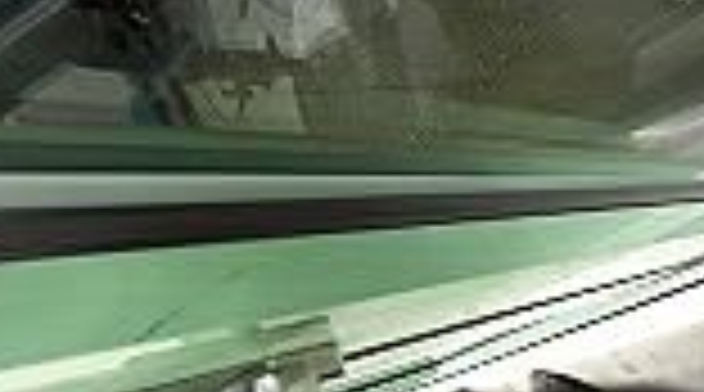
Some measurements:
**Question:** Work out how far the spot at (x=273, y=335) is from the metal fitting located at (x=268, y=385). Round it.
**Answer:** 3 centimeters.

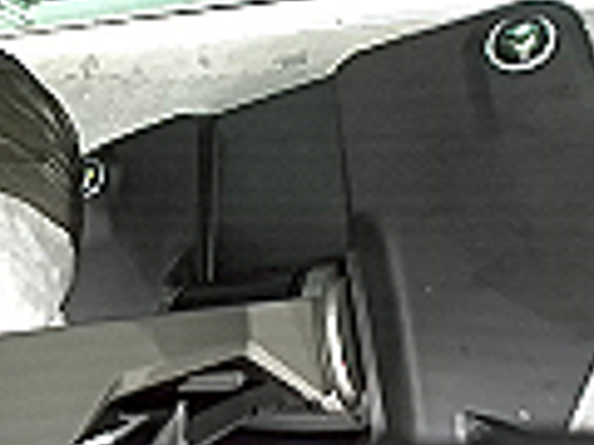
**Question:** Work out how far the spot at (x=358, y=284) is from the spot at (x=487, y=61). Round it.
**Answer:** 24 centimeters.

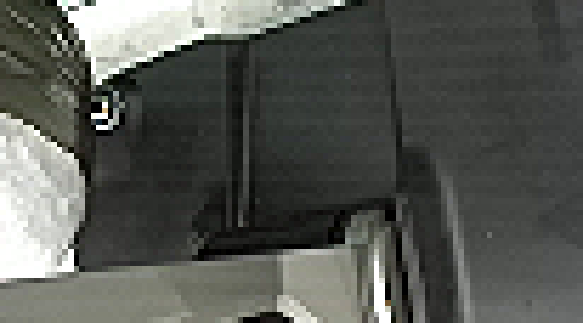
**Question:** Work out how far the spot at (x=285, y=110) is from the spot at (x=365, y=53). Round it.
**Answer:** 11 centimeters.

